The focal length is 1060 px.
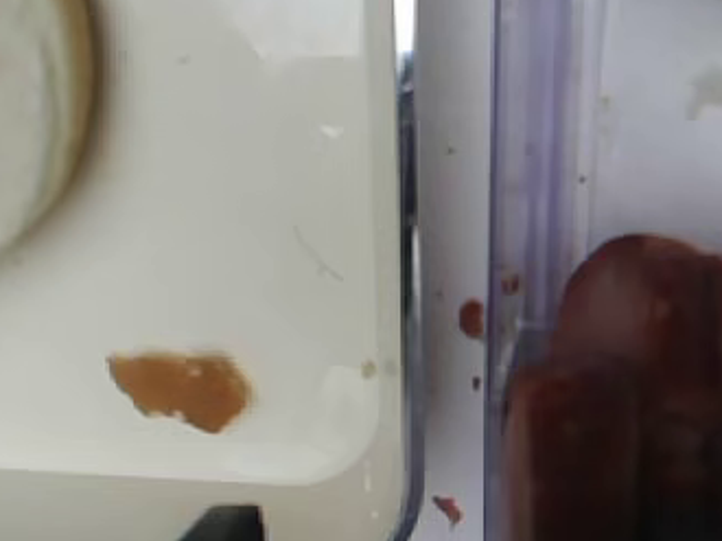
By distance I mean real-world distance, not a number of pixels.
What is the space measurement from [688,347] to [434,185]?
6.2 cm

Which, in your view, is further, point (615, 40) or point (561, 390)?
point (615, 40)

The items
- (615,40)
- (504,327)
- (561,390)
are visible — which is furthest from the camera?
(504,327)

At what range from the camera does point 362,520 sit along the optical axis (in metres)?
0.192

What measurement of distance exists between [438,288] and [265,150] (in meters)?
0.037

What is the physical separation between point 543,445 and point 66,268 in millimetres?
107

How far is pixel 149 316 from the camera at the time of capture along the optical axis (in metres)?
0.195

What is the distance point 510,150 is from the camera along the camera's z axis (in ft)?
0.568

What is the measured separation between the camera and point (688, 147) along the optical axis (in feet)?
0.549

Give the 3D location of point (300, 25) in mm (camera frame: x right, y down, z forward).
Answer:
(-9, -38, 170)

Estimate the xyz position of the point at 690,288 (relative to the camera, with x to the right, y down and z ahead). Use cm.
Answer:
(4.2, 0.2, 13.3)

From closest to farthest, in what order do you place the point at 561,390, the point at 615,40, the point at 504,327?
the point at 561,390
the point at 615,40
the point at 504,327

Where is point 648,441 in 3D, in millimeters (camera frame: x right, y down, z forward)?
(34, 20, 125)

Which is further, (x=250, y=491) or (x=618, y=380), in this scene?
(x=250, y=491)

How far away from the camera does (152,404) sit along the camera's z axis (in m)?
0.202

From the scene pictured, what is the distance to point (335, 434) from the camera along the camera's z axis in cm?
19.8

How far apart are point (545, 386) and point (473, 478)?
8.2 centimetres

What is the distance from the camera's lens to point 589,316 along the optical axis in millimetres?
151

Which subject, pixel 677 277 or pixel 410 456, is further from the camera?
pixel 410 456

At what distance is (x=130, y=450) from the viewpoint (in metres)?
0.207

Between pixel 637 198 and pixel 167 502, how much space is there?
0.343 feet

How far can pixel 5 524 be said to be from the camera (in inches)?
8.10

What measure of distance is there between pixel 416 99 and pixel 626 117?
3.4 cm
